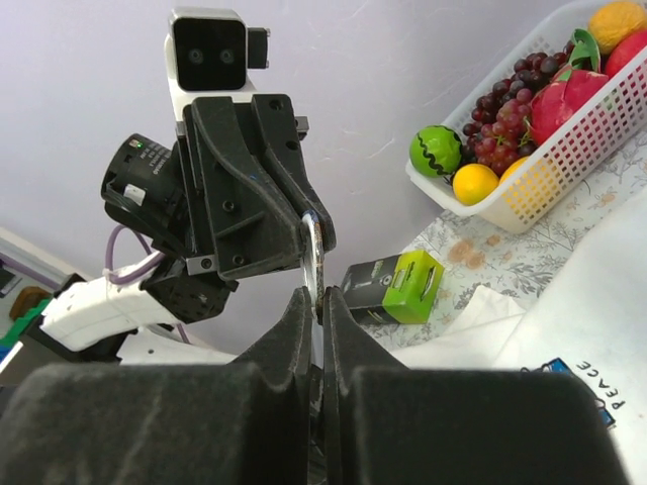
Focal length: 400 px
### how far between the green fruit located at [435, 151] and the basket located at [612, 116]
As the crow flies, the green fruit located at [435, 151] to the basket located at [612, 116] is 22.0 centimetres.

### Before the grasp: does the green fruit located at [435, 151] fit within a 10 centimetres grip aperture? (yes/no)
Yes

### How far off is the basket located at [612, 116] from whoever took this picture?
Seen from the camera, the basket located at [612, 116] lies at a depth of 45.0 centimetres.

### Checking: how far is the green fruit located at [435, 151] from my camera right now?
The distance from the camera to the green fruit located at [435, 151] is 59.7 centimetres.

